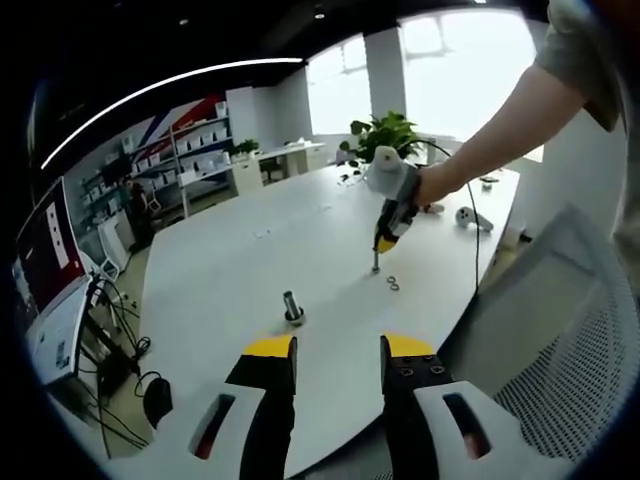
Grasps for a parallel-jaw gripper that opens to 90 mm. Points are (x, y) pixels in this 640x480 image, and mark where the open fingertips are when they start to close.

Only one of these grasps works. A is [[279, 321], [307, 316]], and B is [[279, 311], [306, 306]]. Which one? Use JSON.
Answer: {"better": "B", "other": "misses"}

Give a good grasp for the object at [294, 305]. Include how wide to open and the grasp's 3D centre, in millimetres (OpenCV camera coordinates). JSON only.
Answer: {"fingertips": [[279, 313], [306, 303]], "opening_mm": 49, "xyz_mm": [-72, 108, 338]}

